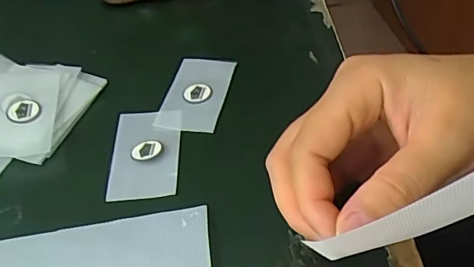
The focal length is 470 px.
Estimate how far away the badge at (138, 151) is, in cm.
29.0
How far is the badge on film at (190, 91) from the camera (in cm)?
32.1
